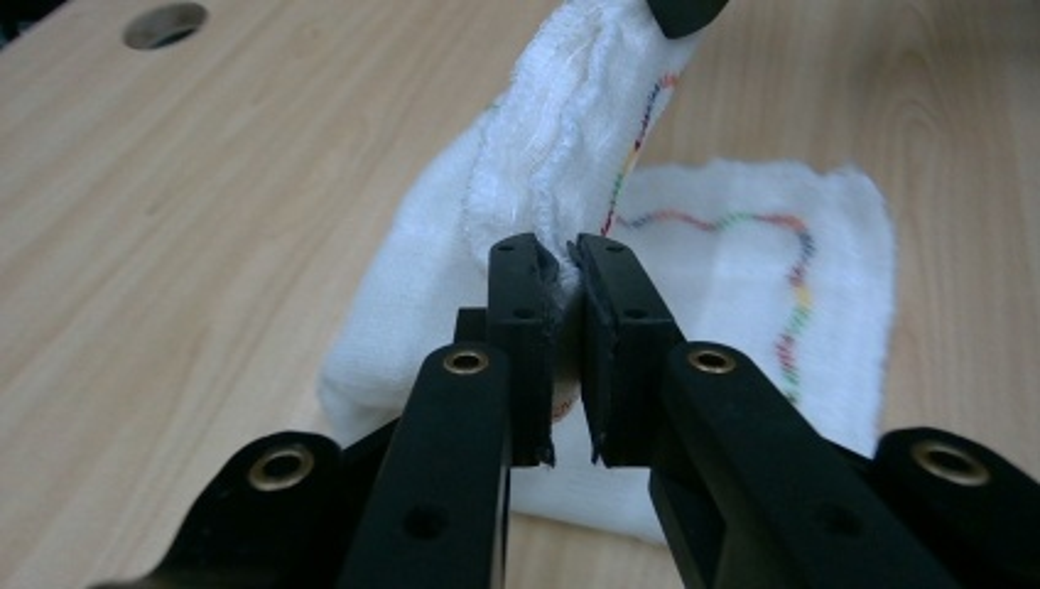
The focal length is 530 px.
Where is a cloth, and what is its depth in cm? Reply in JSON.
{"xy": [759, 239], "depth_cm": 19.8}
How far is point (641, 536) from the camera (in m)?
0.145
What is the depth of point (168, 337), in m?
0.196
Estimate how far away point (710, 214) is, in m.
0.207
